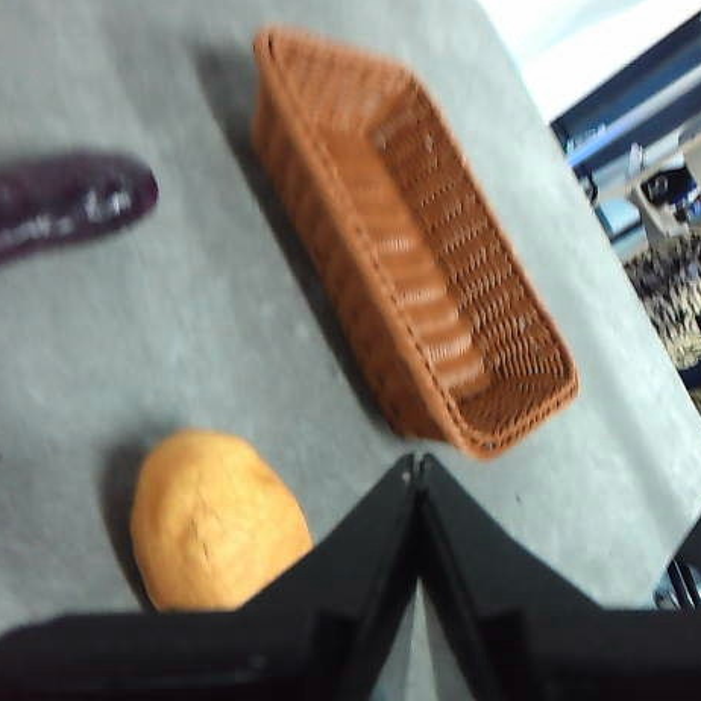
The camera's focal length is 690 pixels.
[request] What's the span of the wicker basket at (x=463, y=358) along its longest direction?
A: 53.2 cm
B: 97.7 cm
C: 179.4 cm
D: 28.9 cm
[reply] D
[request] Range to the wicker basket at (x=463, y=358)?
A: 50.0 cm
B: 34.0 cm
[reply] A
